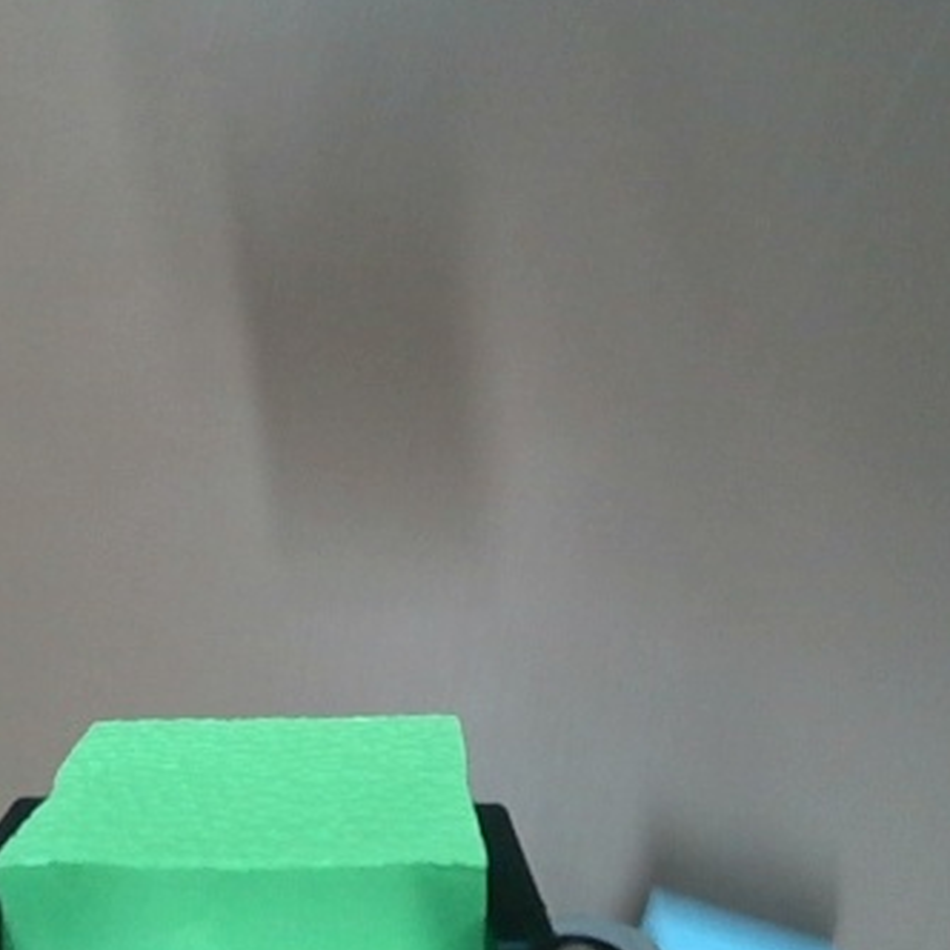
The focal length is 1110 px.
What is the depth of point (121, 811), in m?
0.136
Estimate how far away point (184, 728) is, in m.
0.165
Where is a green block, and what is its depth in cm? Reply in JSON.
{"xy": [244, 899], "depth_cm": 12.1}
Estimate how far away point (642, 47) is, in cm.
31.2
